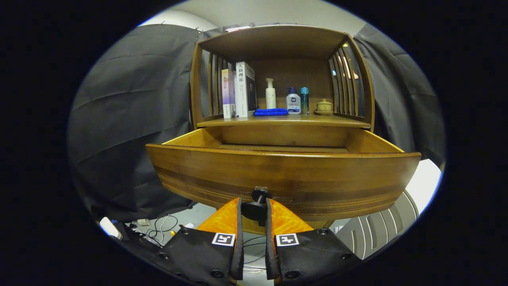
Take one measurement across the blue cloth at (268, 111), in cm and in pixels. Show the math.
Actual size ≈ 13.8 cm
Opposite edges: (254, 112), (287, 111)
Size in the image = √((287 − 254)² + (112 − 111)²) = 33 px
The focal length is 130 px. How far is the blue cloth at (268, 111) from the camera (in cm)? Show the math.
Depth = focal length × actual size ÷ size in the image = 130 × 13.8 ÷ 33 = 54.4 cm
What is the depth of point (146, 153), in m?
0.666
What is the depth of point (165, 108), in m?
0.752
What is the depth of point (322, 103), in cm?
50.0
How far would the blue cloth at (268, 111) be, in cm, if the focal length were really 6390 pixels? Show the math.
Depth = focal length × actual size ÷ size in the image = 6390 × 13.8 ÷ 33 = 2672.2 cm
